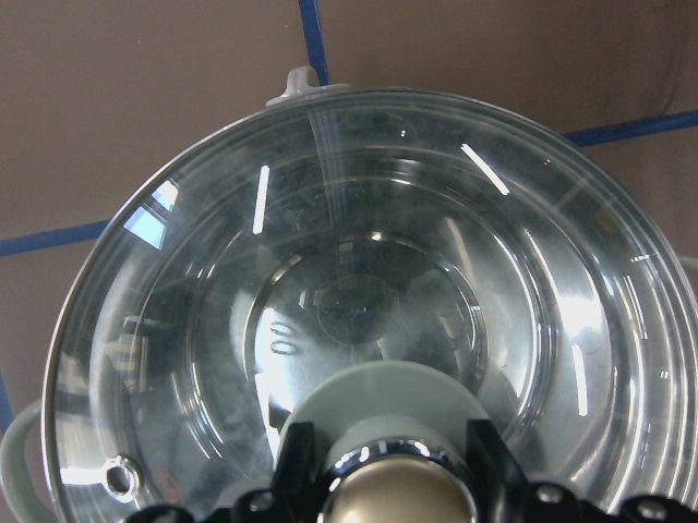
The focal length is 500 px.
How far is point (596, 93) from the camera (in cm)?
30.5
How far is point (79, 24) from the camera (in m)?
0.29
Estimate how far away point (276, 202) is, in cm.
22.1
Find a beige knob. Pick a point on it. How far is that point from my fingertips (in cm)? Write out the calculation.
Where the fingertips would meet: at (389, 447), depth ≈ 16.0 cm
Beige knob: at (397, 496), depth ≈ 12.7 cm
Forward = object depth − fingertip depth = 12.7 − 16.0 = -3.3 cm
Right of the fingertips ≈ 0.0 cm
Down from the fingertips ≈ 0.0 cm
Distance = √(forward² + right² + down²) = √((-3.3)² + 0.0² + 0.0²) = 3.3 cm
